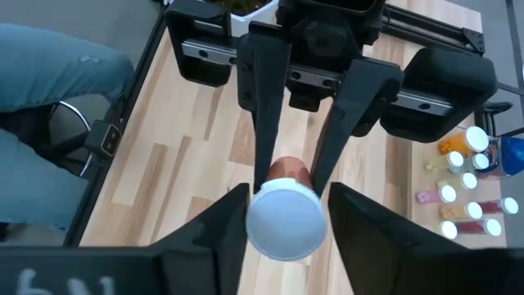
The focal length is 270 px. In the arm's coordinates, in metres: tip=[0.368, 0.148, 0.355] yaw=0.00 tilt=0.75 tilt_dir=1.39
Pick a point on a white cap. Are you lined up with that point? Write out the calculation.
White cap: pixel (285, 221)
Going straight down, the gripper lands at: (291, 194)
Gap right in the picture ≈ -0.007 m
Gap up in the picture ≈ -0.012 m
Picture right, in the arm's axes = (cos(yaw), sin(yaw)) = (cos(0.00), sin(0.00)) = (1.000, 0.000)
Picture up, in the arm's axes = (-sin(yaw), cos(yaw)) = (0.000, 1.000)
Move = gap right * picture right + gap up * picture up = -0.007 * (1.000, 0.000) + (-0.012) * (0.000, 1.000) = (-0.007, -0.012) m
New position = tip + move = (0.368, 0.148) + (-0.007, -0.012) = (0.361, 0.136) m
Distance to move = sqrt((-0.007)^2 + (-0.012)^2) = 0.014 m
Lined up (within 0.02 m)? 0.014 < 0.02, so yes
